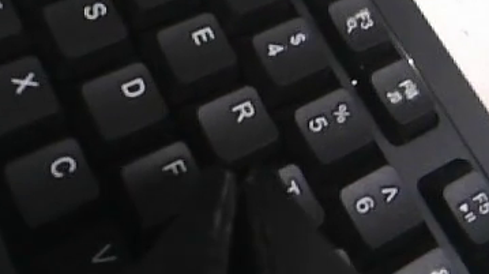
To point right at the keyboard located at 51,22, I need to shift four centimetres left and three centimetres up.
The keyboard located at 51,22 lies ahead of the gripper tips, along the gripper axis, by three centimetres.
